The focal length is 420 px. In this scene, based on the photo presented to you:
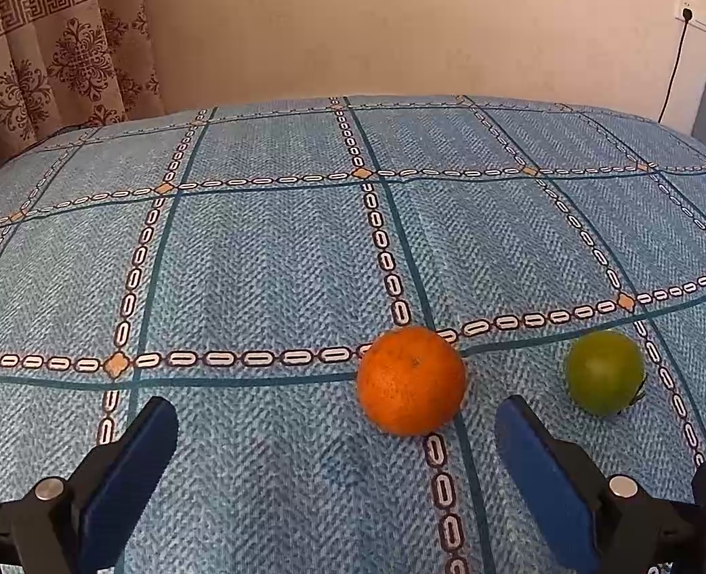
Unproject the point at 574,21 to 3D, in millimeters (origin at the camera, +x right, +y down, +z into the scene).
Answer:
(614, -719, 847)

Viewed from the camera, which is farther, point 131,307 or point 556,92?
point 556,92

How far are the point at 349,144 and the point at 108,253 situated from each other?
0.186 meters

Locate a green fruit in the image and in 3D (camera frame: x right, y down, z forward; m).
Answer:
(604, 372), at (0.099, 0.033, 0.141)

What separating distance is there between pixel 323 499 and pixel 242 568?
38 mm

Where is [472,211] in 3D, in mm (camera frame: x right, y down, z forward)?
(72, -46, 242)

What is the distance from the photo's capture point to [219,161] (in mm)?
277

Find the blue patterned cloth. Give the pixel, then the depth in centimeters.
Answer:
(270,263), 20.7 centimeters

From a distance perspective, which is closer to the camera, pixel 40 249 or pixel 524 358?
pixel 524 358

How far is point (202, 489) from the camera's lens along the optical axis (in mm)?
129

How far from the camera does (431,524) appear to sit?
12.7cm

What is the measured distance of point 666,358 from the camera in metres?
0.170

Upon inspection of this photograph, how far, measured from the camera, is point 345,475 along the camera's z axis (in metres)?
0.139

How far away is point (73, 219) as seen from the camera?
0.227 m

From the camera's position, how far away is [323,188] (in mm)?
255

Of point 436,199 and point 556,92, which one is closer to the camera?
point 436,199

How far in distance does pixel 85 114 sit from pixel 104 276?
54.3cm

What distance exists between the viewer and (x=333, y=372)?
168mm
